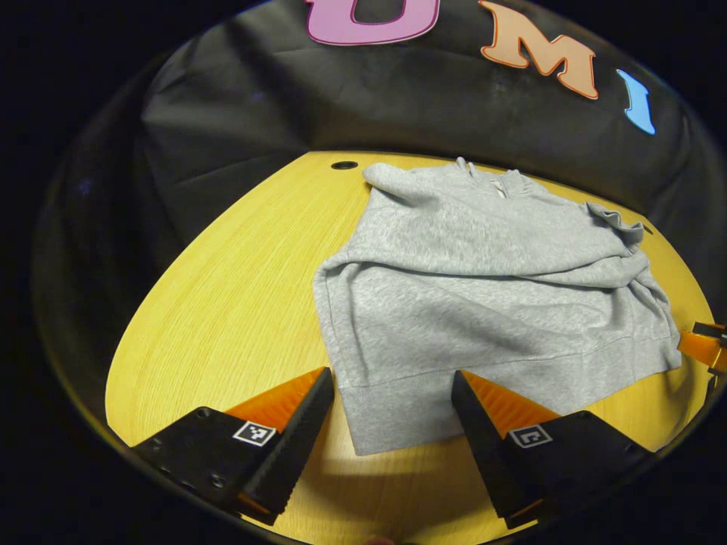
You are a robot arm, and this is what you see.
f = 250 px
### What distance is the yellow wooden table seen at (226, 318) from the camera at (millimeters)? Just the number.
186

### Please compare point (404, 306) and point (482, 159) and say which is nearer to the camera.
point (404, 306)

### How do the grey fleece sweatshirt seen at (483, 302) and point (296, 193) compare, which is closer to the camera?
grey fleece sweatshirt seen at (483, 302)

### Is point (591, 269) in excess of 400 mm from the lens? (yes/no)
No

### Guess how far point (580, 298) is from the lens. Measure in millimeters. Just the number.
162

